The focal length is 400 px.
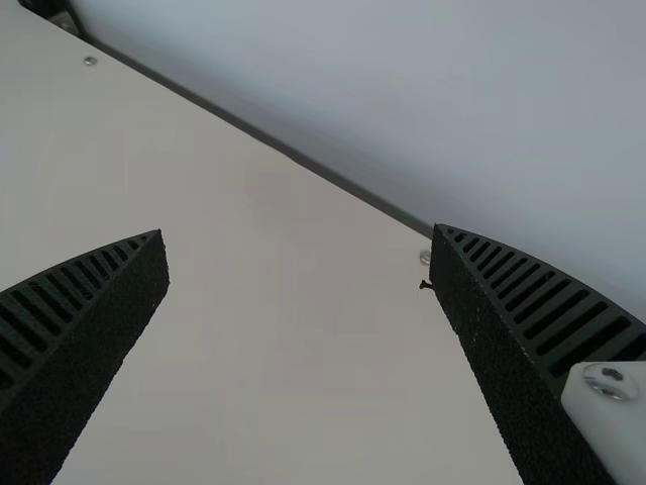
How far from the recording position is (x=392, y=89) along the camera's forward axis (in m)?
0.323

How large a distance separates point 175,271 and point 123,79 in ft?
0.828

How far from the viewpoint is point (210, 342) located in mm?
313

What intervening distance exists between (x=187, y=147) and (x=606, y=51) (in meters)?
0.348

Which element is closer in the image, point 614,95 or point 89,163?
point 614,95

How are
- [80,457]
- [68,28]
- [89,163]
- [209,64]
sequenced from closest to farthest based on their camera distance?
[80,457] < [89,163] < [209,64] < [68,28]

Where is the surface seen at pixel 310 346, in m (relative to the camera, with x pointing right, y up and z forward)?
(-0.011, -0.082, 0.313)

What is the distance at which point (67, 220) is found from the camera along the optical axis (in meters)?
0.359

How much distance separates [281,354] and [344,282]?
0.079 metres

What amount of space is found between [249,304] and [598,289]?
30.6cm

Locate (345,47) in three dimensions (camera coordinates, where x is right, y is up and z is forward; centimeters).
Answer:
(1.8, 15.6, 31.8)

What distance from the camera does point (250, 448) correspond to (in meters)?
0.279

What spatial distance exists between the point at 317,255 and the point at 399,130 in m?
0.131

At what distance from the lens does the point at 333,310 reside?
0.327 metres

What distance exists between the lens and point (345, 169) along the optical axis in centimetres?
42.9

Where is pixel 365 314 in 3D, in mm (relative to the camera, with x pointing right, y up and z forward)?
(34, -60, 326)

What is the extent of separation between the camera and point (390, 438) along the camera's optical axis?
284 millimetres

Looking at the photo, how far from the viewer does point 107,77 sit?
0.443m

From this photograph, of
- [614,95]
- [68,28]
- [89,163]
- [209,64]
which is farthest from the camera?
[68,28]

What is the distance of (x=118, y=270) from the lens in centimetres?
9.6

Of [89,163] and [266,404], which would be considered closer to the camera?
[266,404]

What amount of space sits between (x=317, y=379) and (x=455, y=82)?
242mm

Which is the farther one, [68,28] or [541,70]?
[68,28]
